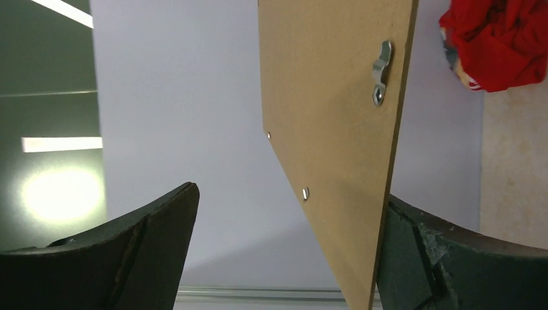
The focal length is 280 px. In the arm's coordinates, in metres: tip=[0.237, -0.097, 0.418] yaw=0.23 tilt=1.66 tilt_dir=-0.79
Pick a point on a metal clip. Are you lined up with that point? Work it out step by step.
Metal clip: at (381, 64)
Where the gripper would land, going straight down: (335, 191)
Gap right in the picture ≈ -0.059 m (measured parallel to the ground, though from here the point appears right of the landing spot)
Gap up in the picture ≈ -0.041 m (measured parallel to the ground, though from here the point appears above the landing spot)
Picture right, in the arm's axes = (cos(yaw), sin(yaw)) = (cos(0.23), sin(0.23)) = (0.974, 0.228)
Picture up, in the arm's axes = (-sin(yaw), cos(yaw)) = (-0.228, 0.974)
Move = gap right × picture right + gap up × picture up = -0.059 × (0.974, 0.228) + (-0.041) × (-0.228, 0.974) = (-0.048, -0.053) m
Goal = tip + move = (0.237, -0.097) + (-0.048, -0.053) = (0.189, -0.150) m
Distance to move = √((-0.048)² + (-0.053)²) = 0.072 m
Lined up (within 0.02 m)? 0.072 ≥ 0.02, so no
